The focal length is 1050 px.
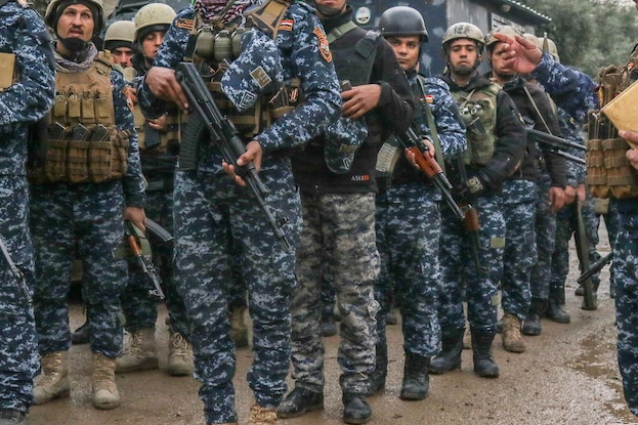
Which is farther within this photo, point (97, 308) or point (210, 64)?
point (97, 308)

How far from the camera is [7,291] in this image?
183 inches

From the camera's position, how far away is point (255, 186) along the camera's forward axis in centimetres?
417

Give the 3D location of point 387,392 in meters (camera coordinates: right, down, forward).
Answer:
(0.38, 1.00, 5.83)

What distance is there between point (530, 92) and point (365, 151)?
300 centimetres

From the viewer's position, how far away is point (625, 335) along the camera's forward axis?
3861 mm

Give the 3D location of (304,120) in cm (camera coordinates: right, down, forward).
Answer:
(-6, -38, 427)

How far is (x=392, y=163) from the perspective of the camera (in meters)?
5.60

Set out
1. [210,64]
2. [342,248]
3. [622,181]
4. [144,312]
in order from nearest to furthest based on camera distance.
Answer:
[622,181]
[210,64]
[342,248]
[144,312]

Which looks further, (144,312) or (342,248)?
(144,312)

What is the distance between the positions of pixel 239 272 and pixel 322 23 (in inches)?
87.0

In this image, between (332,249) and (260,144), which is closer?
(260,144)

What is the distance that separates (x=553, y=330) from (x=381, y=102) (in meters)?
3.65

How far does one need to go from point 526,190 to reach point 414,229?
1.73m

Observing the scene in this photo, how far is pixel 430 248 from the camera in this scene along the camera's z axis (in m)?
5.74

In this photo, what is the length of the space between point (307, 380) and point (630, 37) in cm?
2628

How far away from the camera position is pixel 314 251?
5.25 meters

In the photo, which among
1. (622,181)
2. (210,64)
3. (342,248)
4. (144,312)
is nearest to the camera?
(622,181)

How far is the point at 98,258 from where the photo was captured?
5.51 m

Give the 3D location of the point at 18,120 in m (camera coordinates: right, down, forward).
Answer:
(-1.32, -0.40, 4.56)

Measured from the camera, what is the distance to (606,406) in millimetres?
5654

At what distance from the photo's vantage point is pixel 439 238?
246 inches

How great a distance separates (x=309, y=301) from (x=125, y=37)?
9.21 ft
